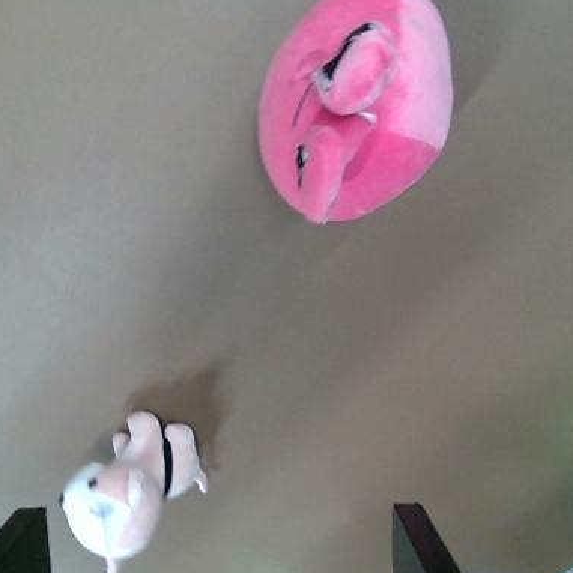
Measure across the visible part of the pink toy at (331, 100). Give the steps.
Physical size ≈ 14.7 cm
Endpoints: (260, 100), (451, 100)
Apparent size = 451 − 260 = 191 px
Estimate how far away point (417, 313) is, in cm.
65.0
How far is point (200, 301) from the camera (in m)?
0.664
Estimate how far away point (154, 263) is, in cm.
64.2
